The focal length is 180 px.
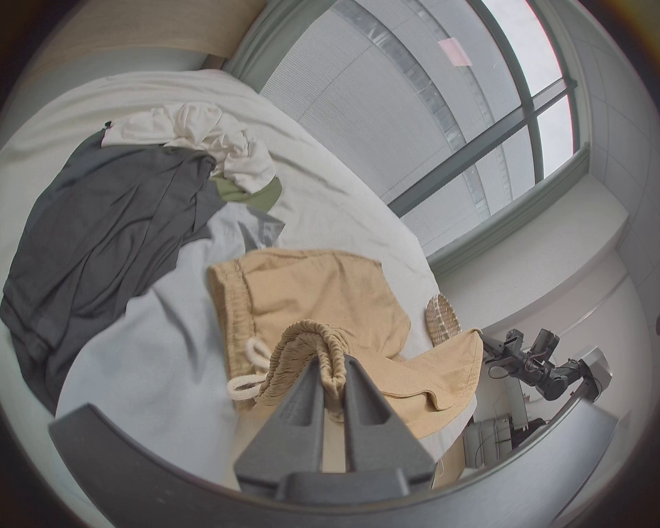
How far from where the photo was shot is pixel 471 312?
1.556 meters

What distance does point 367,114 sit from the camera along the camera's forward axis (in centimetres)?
90.7

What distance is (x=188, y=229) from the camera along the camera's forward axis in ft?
0.537

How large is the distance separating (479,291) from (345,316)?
201.5 centimetres

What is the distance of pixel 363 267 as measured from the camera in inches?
17.95

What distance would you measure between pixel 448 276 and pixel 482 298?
466mm

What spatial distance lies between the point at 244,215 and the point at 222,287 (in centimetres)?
12.4

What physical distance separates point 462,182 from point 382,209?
875 mm

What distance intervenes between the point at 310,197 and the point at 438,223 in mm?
1514

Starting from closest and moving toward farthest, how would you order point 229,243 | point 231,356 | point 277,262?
point 231,356 < point 229,243 < point 277,262

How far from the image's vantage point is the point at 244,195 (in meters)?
0.266

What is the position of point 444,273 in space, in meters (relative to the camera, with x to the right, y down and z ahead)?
(1.333, 0.103, 1.850)

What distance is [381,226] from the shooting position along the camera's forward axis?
2.632ft

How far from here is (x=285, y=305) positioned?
208 millimetres

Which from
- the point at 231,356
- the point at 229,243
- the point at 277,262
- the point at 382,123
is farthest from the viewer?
the point at 382,123

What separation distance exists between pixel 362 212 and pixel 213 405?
2.341 ft

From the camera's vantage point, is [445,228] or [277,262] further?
[445,228]

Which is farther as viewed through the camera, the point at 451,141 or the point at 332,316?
the point at 451,141

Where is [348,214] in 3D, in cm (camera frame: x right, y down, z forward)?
(6.1, -16.4, 57.5)

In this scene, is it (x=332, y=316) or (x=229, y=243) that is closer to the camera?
(x=229, y=243)

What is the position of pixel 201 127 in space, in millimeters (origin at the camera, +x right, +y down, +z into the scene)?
(-205, -220, 202)

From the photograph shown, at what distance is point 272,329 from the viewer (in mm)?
180

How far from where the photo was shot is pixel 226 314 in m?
0.157
